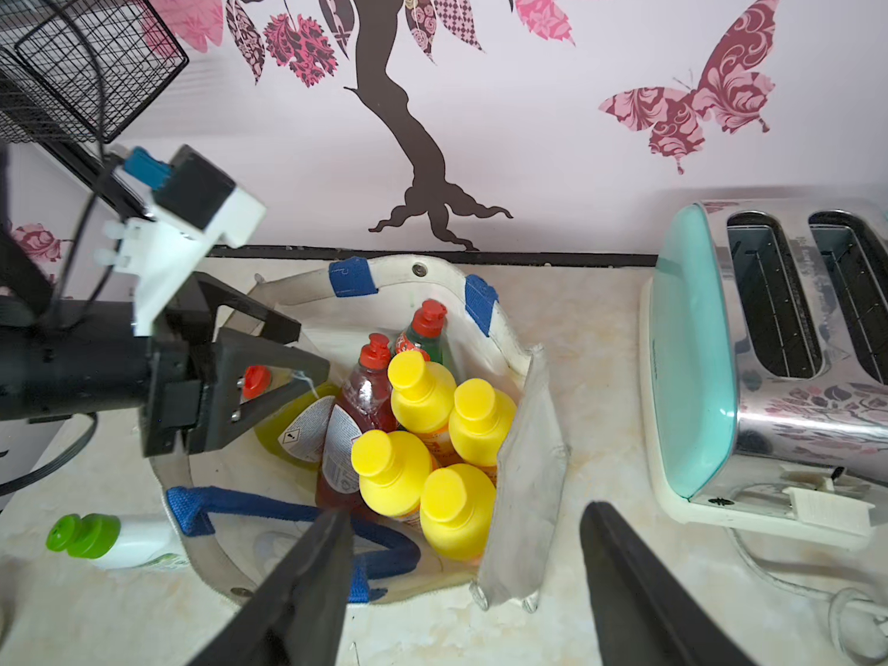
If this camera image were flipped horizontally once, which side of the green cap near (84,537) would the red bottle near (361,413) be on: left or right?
Left
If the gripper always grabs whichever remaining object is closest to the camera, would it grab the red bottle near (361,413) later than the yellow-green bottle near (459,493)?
Yes
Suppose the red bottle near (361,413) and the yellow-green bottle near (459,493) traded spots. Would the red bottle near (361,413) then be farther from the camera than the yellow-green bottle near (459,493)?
No
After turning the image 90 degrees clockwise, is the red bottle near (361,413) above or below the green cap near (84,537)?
Below
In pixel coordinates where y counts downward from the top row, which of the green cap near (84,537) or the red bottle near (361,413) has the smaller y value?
The red bottle
